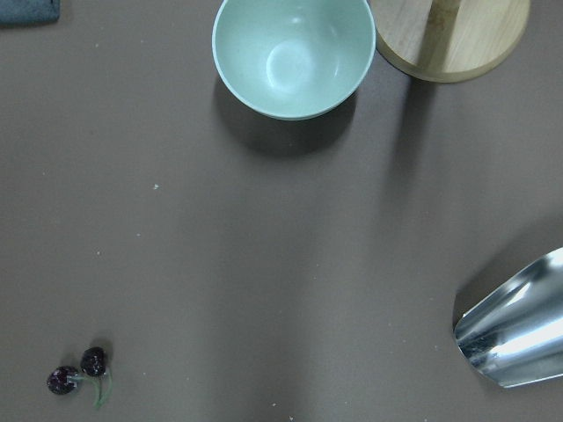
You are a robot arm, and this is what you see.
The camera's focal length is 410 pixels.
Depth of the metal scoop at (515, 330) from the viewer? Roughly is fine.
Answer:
About 35 cm.
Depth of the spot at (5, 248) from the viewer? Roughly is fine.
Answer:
About 40 cm.
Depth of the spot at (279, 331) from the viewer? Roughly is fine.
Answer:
About 37 cm.
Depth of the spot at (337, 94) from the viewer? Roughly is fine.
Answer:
About 35 cm.
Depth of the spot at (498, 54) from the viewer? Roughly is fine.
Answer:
About 37 cm.
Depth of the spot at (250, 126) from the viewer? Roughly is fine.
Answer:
About 39 cm.
